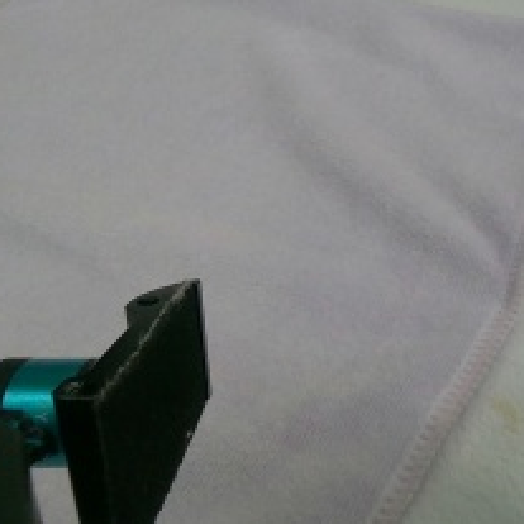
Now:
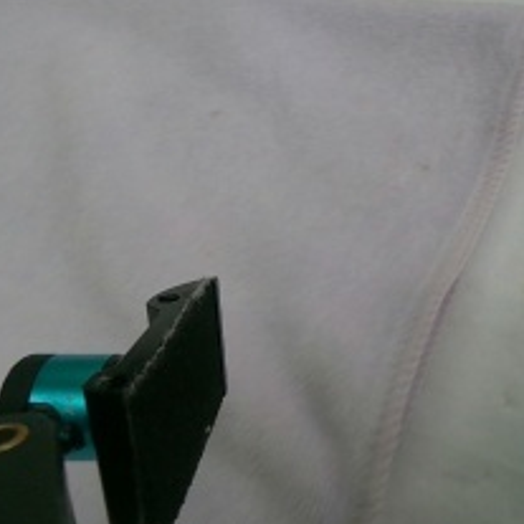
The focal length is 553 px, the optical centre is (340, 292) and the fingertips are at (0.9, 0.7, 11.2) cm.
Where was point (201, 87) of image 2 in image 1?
[370, 61]
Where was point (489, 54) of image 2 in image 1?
out of view
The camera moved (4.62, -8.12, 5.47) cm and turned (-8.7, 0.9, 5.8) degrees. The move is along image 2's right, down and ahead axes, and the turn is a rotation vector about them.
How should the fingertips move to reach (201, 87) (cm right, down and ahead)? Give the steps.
Same point in image 1: (370, 61)
Lens distortion: small
Corrected for the turn = (370, 61) rotated by (8.7, -0.9, -5.8) degrees = (334, -47)
Parallax in y = -47 - 87 = -134 px
Pixels from centre = -47 - 292 = -339 px
Depth = (focal length × move down - pixels from centre × move ahead) / parallax = (553 × (-8.12) - (-339) × 5.47) / (-134) = (-4490.36 - (-1854.33)) / (-134) = -2636.03 / (-134) = 19.7 cm
Right of the camera = (x - centre x) × depth / focal length = (201 - 340) × 19.7 / 553 = -5.0 cm
Down from the camera = (y - centre y) × depth / focal length = (87 - 292) × 19.7 / 553 = -7.3 cm
From the fingertips = (right, down, depth) - fingertips = (-5.0, -7.3, 19.7) - (0.9, 0.7, 11.2) = (-5.9, -8.0, 8.5) cm
Is that point where the fingertips would close? no
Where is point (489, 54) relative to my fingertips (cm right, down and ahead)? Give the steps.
Same point in image 1: out of view, so can't triangulate
Depth ≈ 18.0 cm
Right of the camera = (x - centre x) × depth / focal length = (489 - 340) × 18.0 / 553 = 4.8 cm
Down from the camera = (y - centre y) × depth / focal length = (54 - 292) × 18.0 / 553 = -7.7 cm
From the fingertips = (right, down, depth) - fingertips = (4.8, -7.7, 18.0) - (0.9, 0.7, 11.2) = (3.9, -8.4, 6.8) cm
Is that point where the fingertips would close? no
